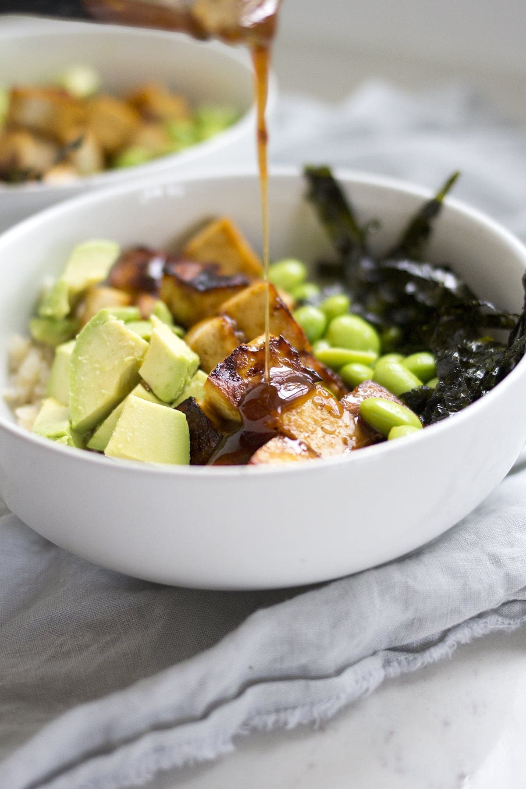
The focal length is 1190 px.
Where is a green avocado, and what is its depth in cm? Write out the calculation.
Position in the image: (102, 369)
Endpoints: (82, 432), (118, 320)
Span in pixels = sqrt((118 - 82)^2 + (432 - 320)^2) = 118 px
True span: about 3.3 cm
Distance from the camera = focal length * true span / span in pixels = 1190 * 3.3 / 118 = 33.3 cm
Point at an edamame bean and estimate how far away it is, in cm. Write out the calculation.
Position in the image: (387, 415)
Endpoints: (360, 408), (421, 424)
Span in pixels = sqrt((421 - 360)^2 + (424 - 408)^2) = 63 px
True span: about 1.7 cm
Distance from the camera = focal length * true span / span in pixels = 1190 * 1.7 / 63 = 32.1 cm
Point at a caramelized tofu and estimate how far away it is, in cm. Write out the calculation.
Position in the image: (245, 374)
Endpoints: (204, 404), (289, 344)
Span in pixels = sqrt((289 - 204)^2 + (404 - 344)^2) = 104 px
True span: about 2.8 cm
Distance from the camera = focal length * true span / span in pixels = 1190 * 2.8 / 104 = 32.0 cm
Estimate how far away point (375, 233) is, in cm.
41.0
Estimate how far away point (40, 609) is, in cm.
31.7
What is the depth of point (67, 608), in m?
0.317
